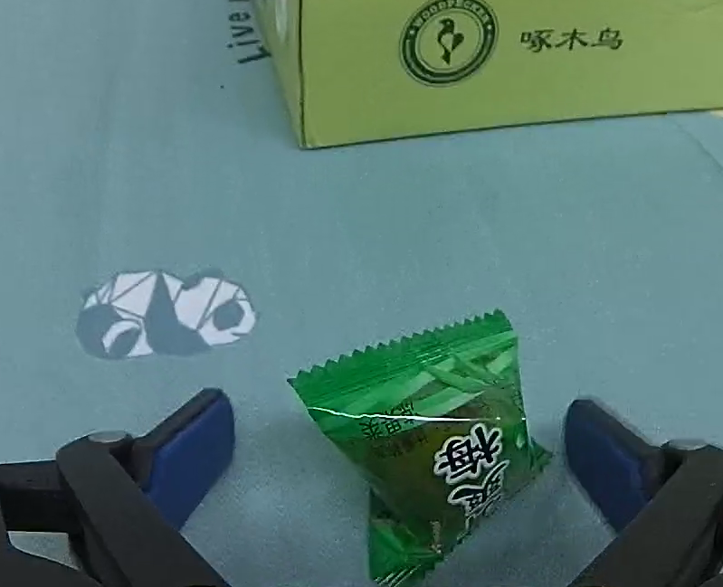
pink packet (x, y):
Not in view.
the light green box at (x=565, y=33) depth (from camera):
22.9 cm.
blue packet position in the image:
Not in the image.
the spot at pixel (x=350, y=250) camera depth:
21.1 cm.
pixel of the green candy packet:
(x=424, y=449)
